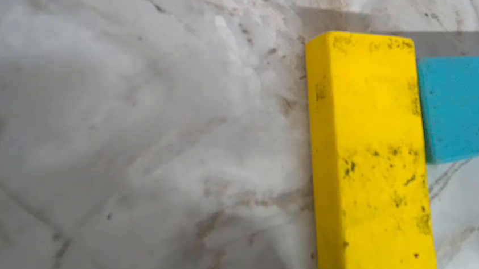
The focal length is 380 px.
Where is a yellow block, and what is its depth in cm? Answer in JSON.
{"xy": [375, 237], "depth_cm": 9.7}
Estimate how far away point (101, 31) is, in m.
0.092
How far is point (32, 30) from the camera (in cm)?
8.6
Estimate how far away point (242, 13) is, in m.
0.108
